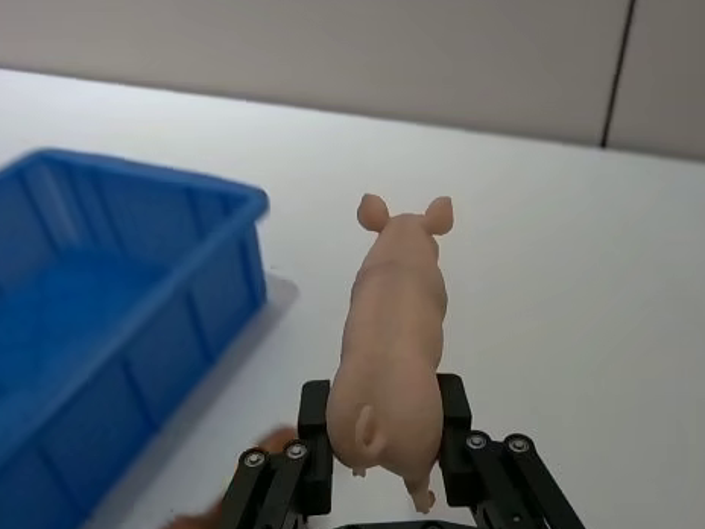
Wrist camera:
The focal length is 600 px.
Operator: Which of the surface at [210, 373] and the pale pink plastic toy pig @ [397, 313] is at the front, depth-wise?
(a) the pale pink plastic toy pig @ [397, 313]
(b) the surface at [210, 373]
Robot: a
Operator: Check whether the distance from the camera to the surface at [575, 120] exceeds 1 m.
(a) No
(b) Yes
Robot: a
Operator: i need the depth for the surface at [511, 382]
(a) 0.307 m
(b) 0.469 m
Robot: a
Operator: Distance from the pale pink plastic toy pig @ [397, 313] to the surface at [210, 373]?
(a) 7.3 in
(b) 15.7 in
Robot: a
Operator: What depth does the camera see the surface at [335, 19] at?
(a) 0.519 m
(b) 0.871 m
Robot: a
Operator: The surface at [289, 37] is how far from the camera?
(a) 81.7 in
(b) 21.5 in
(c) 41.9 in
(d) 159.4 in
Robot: b
